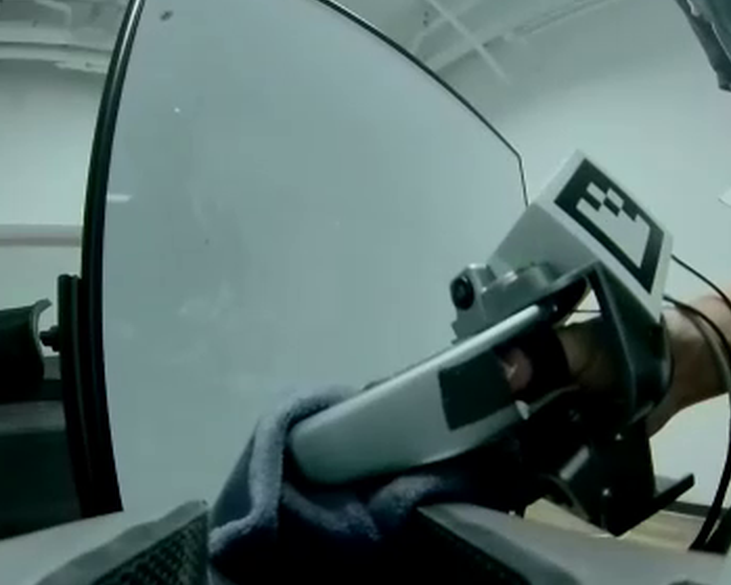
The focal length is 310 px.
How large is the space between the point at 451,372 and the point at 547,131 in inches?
105.18

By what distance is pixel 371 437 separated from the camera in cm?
9.9

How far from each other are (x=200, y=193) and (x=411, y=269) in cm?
35.5

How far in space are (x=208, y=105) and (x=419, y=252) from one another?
0.40m

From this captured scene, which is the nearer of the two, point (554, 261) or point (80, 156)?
point (554, 261)

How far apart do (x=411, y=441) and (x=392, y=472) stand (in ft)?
0.04

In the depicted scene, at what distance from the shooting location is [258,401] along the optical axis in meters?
0.32

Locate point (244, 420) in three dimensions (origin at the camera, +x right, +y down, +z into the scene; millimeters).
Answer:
(-131, 139, 308)

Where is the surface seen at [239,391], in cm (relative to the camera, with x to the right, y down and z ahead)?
(-13.5, 10.5, 31.0)

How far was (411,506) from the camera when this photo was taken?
9.1 cm

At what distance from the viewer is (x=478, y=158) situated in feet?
2.71

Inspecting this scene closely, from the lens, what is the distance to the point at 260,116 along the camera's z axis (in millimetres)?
374

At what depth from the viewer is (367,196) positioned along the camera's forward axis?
49.3cm

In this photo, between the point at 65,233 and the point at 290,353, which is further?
the point at 65,233

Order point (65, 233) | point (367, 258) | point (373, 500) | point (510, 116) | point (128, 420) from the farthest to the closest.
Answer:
point (510, 116), point (65, 233), point (367, 258), point (128, 420), point (373, 500)

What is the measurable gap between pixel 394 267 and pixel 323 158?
0.647 feet

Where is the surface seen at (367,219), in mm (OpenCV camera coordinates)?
(4, -111, 486)

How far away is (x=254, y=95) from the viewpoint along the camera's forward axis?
0.37 meters

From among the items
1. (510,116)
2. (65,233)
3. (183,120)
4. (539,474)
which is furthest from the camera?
(510,116)

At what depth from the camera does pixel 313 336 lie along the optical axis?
388 millimetres

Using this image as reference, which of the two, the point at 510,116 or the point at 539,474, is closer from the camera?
the point at 539,474

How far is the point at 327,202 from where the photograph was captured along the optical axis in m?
0.43

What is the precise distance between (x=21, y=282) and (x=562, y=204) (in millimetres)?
2274
